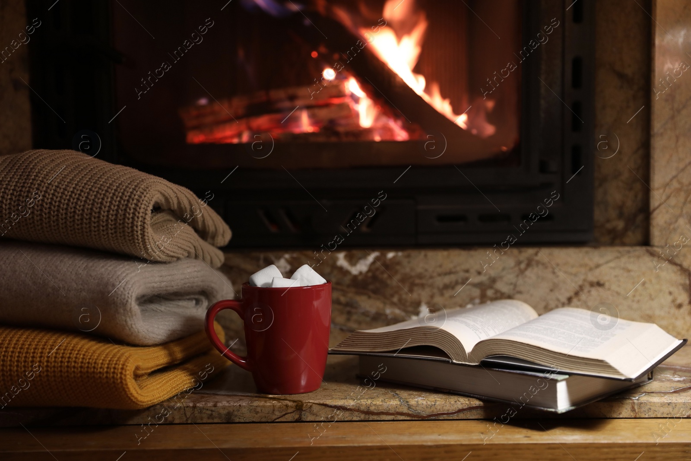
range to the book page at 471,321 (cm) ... 79
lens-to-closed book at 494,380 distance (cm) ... 73
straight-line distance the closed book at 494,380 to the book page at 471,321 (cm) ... 8
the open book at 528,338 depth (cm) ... 73
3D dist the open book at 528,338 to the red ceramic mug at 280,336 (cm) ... 22
